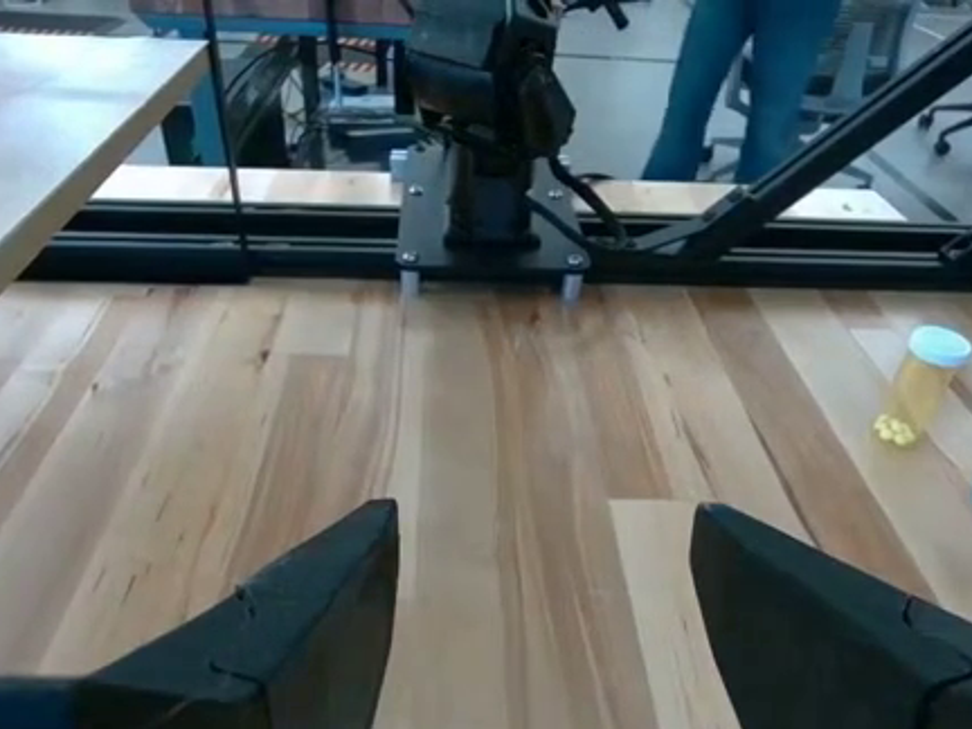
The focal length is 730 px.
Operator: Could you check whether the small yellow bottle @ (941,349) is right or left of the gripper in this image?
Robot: right
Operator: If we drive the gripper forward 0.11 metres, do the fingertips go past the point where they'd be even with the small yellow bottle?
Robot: no
